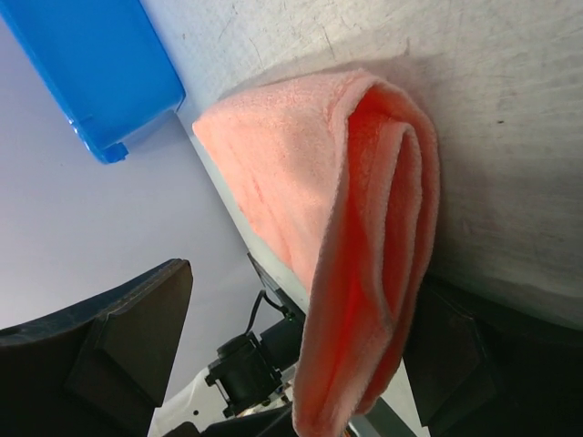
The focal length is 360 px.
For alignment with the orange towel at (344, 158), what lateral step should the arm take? 1.7 centimeters to the right
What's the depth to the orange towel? approx. 9.3 centimeters
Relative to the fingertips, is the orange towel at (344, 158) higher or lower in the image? higher
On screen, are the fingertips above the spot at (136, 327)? yes
